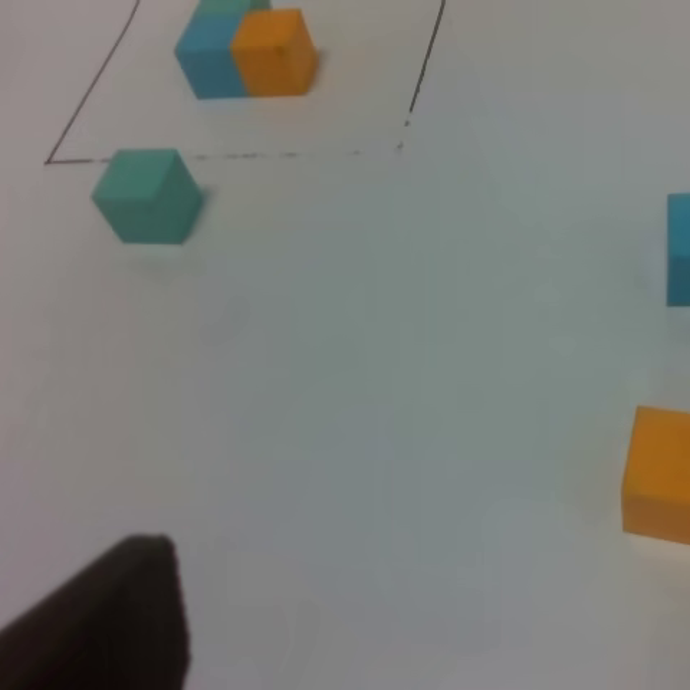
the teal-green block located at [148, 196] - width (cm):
6.6
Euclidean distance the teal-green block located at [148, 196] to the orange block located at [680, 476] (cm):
34.0
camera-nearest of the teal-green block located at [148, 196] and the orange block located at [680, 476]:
orange block
